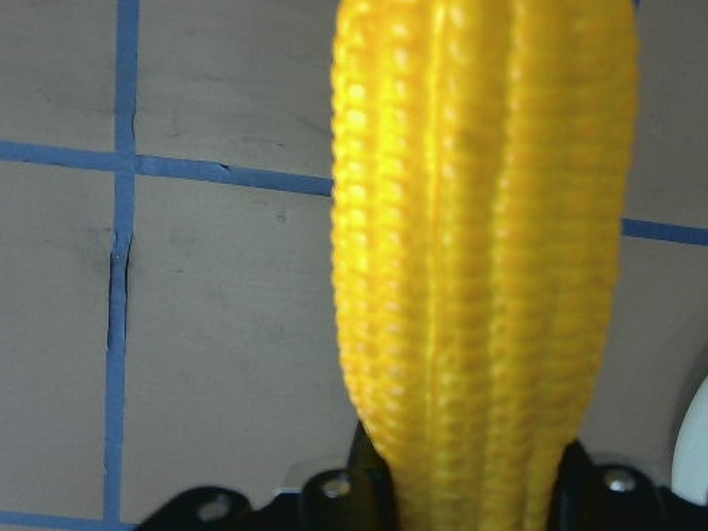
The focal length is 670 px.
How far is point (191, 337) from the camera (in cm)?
37.4
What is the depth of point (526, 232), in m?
0.102
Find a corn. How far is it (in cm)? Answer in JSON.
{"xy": [482, 74], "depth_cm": 9.4}
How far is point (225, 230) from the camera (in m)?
0.356
